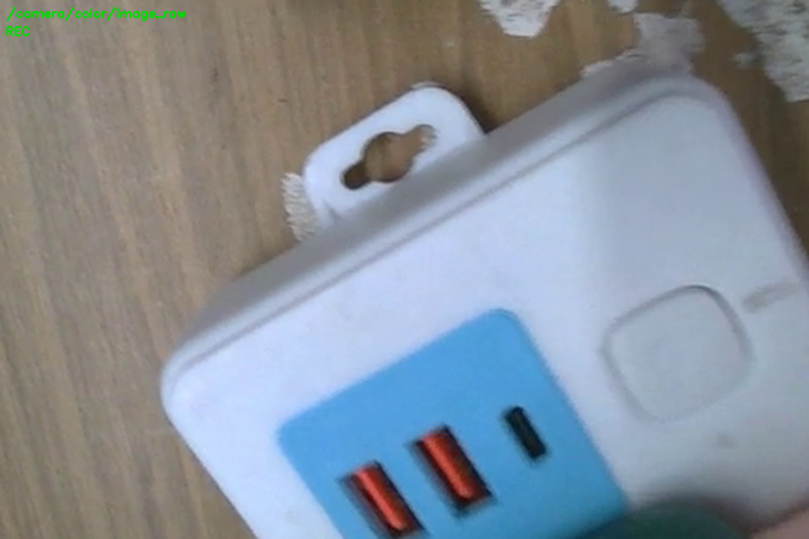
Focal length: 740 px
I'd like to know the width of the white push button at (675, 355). Roughly 0.015 metres.
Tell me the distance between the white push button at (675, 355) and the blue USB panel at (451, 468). Roughly 0.031 metres.
